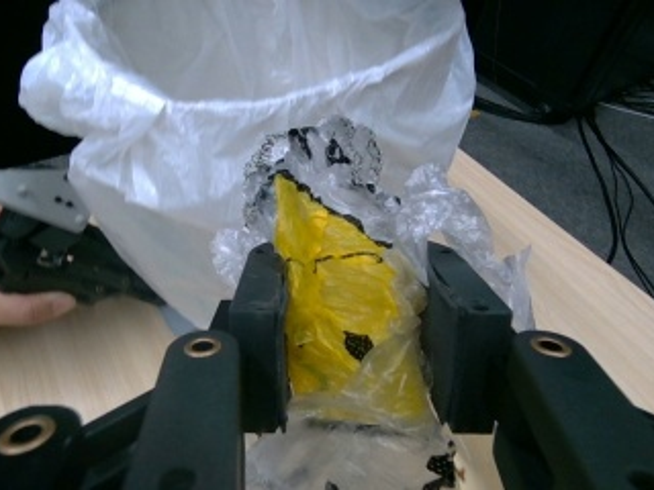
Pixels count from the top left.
<question>Say which is nearer to the lens: the surface at (620,92) or the wrapper @ (338,307).
A: the wrapper @ (338,307)
B: the surface at (620,92)</question>
<answer>A</answer>
<question>What is the distance between the wrapper @ (338,307) and the white bag @ (254,123), measured point to point?
A: 236 mm
B: 124 mm</question>
<answer>B</answer>
<question>distance from camera to the white bag @ (254,123)?
A: 329 mm
B: 108 mm
C: 62 mm
D: 189 mm</question>
<answer>D</answer>
<question>The surface at (565,137) farther than the surface at (113,66) by?
A: 5114 mm
B: 9600 mm
C: 2724 mm
D: 1451 mm</question>
<answer>D</answer>
<question>Please report the distance between the lens and the surface at (162,162).
A: 190 mm
B: 326 mm</question>
<answer>A</answer>
<question>distance from camera to the surface at (154,139)?
A: 130 mm
B: 187 mm</question>
<answer>B</answer>
<question>distance camera the surface at (21,194)
A: 552 mm
B: 258 mm</question>
<answer>B</answer>
<question>What depth would a depth sensor at the camera report for the surface at (231,158)?
A: 194 mm
B: 352 mm</question>
<answer>A</answer>
